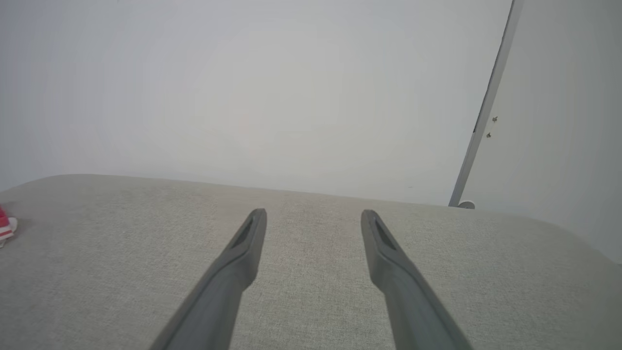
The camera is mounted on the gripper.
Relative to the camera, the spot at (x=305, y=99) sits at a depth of fifty-four centimetres.
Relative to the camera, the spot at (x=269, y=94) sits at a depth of fifty-four centimetres.
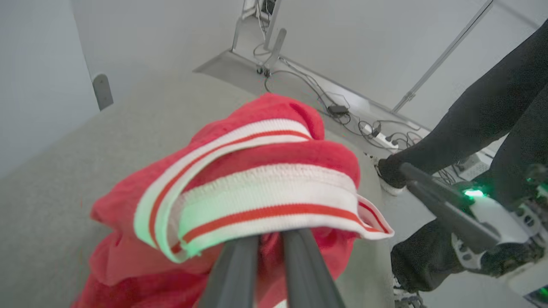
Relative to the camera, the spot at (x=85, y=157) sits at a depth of thirty centimetres.
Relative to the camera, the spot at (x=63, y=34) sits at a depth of thirty-four centimetres.
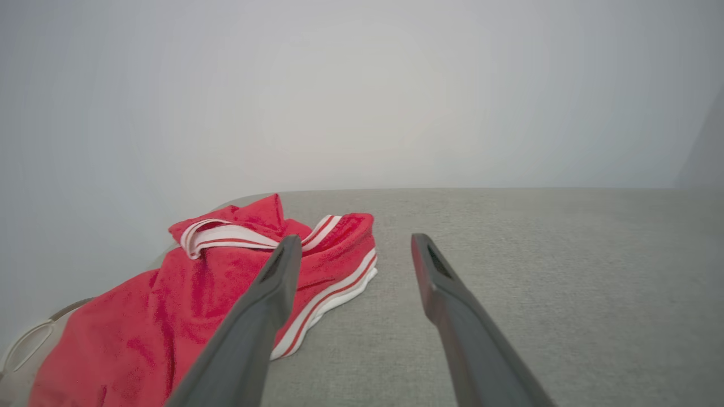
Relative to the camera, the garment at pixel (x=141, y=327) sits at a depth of twenty-two centimetres.
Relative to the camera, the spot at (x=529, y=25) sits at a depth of forty-nine centimetres.
